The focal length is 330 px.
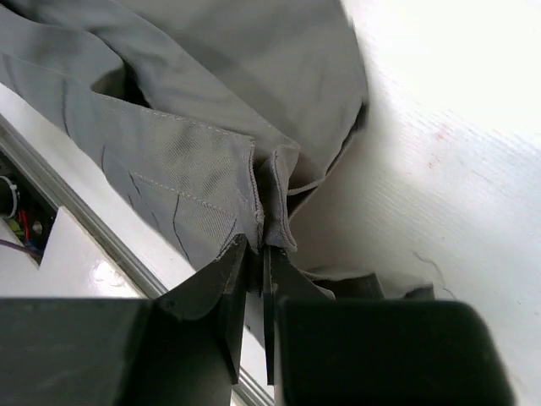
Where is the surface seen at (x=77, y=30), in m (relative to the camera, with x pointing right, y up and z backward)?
(-0.166, 0.153, -0.281)

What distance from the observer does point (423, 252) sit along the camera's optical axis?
25.7cm

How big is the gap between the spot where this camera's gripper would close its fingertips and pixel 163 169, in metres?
0.092

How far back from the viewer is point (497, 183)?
0.229 m

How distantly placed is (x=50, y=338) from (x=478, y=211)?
0.875 feet

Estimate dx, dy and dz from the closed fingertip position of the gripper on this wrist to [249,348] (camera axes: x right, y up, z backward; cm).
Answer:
(-1.6, -13.2, -20.0)

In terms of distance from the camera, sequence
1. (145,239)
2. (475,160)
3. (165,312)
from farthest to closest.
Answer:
(145,239) → (475,160) → (165,312)

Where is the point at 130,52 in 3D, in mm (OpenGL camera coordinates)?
(-120, 134, -281)

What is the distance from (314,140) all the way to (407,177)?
0.257 feet

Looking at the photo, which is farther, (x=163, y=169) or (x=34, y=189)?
(x=34, y=189)

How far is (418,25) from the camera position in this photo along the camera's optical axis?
240mm

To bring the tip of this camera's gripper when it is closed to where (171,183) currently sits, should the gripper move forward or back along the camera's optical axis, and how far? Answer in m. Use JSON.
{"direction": "forward", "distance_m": 0.054}

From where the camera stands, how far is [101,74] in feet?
0.879

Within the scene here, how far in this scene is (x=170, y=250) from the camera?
38.2 centimetres

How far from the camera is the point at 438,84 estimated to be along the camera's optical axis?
0.782 ft

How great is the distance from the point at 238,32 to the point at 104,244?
32.0 centimetres

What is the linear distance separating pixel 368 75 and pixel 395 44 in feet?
0.093

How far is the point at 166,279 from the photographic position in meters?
0.393

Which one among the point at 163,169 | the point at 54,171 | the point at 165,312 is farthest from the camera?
the point at 54,171

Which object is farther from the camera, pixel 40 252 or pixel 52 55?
pixel 40 252

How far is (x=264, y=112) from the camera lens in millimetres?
262

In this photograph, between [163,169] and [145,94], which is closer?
[163,169]

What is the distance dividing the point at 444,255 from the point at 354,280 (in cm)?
7.0

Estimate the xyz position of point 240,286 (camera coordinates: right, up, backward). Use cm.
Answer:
(-0.9, -2.4, -10.4)

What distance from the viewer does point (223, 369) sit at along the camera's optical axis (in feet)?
0.232

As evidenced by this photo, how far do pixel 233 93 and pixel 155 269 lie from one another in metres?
0.238

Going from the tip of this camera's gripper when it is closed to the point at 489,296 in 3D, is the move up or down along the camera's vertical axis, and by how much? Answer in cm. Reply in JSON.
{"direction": "down", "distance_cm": 4.8}
